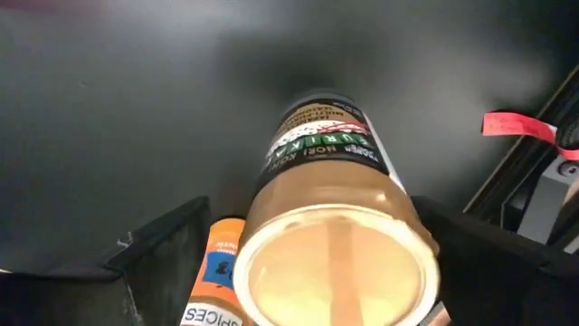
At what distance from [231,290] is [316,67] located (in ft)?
0.430

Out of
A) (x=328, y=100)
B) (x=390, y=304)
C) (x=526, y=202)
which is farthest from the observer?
(x=526, y=202)

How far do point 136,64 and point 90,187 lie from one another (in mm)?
109

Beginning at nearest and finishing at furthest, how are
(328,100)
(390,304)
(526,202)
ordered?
(390,304) → (328,100) → (526,202)

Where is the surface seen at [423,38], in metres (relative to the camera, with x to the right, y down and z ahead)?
(0.070, -0.063, 0.151)

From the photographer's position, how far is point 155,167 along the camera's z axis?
0.206m

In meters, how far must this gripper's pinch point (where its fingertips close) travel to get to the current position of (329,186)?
0.032

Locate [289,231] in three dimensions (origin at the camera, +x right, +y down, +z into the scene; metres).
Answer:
(0.000, 0.018, 0.077)

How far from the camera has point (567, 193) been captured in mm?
158

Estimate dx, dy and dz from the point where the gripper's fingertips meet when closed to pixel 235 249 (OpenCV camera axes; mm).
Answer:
(-44, 37, 75)

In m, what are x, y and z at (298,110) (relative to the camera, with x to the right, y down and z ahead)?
(0.005, -0.025, 0.146)

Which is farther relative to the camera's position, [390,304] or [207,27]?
[207,27]

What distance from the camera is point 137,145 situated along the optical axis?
0.199m

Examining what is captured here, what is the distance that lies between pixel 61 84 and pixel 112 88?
0.034 meters

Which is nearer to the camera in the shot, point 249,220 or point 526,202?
point 249,220

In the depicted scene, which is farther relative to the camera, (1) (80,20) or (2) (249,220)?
(1) (80,20)

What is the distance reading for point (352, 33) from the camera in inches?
6.03

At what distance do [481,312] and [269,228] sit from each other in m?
0.058

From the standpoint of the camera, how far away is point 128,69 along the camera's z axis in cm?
17.5

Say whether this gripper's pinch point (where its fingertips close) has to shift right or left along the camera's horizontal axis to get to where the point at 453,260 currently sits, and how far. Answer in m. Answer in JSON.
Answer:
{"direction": "right", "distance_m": 0.036}

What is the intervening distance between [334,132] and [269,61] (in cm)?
7.7

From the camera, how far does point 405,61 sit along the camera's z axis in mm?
157

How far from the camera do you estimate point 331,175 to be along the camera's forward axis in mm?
84

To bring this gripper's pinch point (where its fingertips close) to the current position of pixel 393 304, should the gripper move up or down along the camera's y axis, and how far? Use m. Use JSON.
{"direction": "down", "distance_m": 0.023}

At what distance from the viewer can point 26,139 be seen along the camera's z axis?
0.206 m

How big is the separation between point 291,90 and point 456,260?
121 mm

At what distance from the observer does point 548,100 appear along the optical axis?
0.520ft
